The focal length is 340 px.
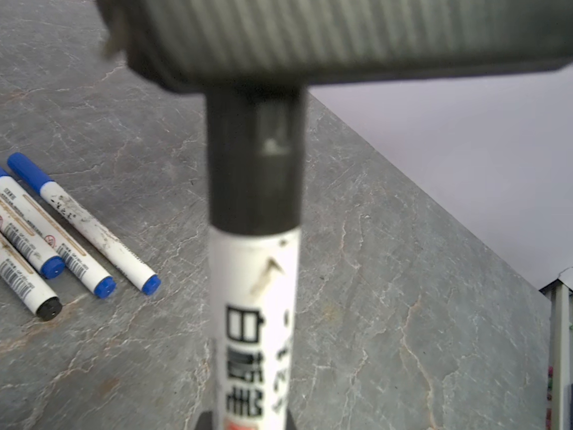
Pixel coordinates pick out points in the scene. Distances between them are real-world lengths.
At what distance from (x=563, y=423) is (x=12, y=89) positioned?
1.872 feet

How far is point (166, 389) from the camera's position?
7.09 inches

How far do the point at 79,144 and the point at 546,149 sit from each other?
1.957ft

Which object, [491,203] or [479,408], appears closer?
[479,408]

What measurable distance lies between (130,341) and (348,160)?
1.296ft

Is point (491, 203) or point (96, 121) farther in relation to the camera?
point (491, 203)

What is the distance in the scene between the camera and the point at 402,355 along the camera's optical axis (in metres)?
0.29

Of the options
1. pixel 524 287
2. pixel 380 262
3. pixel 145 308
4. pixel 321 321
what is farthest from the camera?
pixel 524 287

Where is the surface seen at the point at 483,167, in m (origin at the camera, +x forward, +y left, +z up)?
(0.574, -0.291, 0.064)

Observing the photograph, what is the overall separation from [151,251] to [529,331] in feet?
1.42

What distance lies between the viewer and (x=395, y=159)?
2.029 feet

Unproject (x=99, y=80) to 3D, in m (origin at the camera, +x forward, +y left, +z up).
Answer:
(0.346, 0.202, 0.135)

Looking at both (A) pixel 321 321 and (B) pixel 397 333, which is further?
(B) pixel 397 333

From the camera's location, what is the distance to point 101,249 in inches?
8.21

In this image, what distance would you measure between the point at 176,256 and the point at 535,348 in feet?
1.32

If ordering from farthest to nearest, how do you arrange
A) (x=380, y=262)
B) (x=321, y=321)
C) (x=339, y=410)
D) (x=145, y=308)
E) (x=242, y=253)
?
1. (x=380, y=262)
2. (x=321, y=321)
3. (x=339, y=410)
4. (x=145, y=308)
5. (x=242, y=253)

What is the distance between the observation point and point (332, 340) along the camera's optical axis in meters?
0.27

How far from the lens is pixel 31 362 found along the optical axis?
154 mm

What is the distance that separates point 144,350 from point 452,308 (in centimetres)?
32.1

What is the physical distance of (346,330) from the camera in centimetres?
28.2

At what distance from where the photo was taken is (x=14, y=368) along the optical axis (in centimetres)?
14.8

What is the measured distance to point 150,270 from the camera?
21.1 cm

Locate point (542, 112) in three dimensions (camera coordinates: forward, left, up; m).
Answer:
(0.528, -0.339, 0.127)
